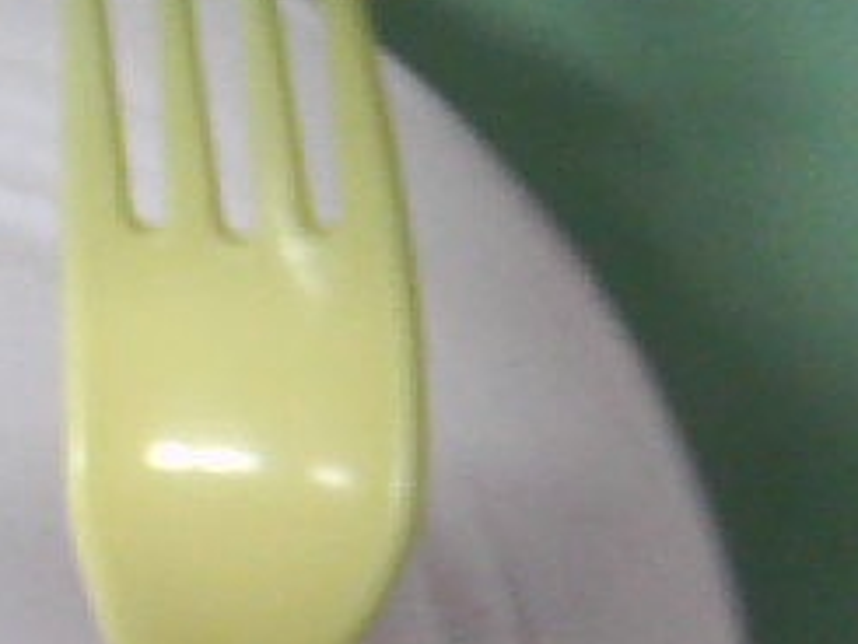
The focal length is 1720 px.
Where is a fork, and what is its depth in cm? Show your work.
Position in the image: (243, 351)
Opposite edges: (87, 595), (388, 591)
Size in the image = sqrt((388 - 87)**2 + (595 - 591)**2) = 301 px
Physical size ~ 2.0 cm
Depth = focal length * physical size / size in the image = 1720 * 2.0 / 301 = 11.4 cm
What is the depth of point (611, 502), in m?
0.193
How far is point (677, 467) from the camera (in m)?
0.188
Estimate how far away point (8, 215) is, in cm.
21.2
